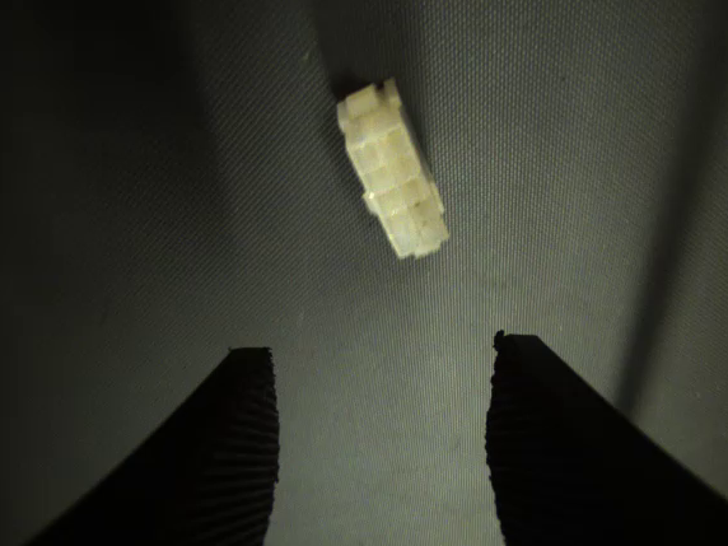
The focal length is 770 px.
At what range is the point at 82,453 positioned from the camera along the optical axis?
205mm

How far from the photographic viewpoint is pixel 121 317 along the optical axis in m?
0.183

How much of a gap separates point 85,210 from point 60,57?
1.29 inches

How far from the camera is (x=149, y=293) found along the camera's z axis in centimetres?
18.1

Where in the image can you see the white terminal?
(392, 187)

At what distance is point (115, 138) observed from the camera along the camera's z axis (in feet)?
0.524

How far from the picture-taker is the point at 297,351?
0.639 feet

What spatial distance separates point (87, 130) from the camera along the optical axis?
0.158m

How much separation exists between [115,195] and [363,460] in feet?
0.324

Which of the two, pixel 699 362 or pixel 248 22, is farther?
pixel 699 362

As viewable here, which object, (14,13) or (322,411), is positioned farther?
(322,411)

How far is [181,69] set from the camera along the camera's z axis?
0.154 metres

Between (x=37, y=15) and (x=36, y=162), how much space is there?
1.18 inches

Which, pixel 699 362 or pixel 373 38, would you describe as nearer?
pixel 373 38

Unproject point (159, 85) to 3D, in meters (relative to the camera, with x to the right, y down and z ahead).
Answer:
(-0.040, -0.037, 0.155)

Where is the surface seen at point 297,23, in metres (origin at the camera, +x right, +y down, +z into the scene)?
(-0.013, -0.049, 0.152)

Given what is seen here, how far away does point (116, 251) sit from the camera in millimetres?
174

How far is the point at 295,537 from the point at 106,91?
14.2cm
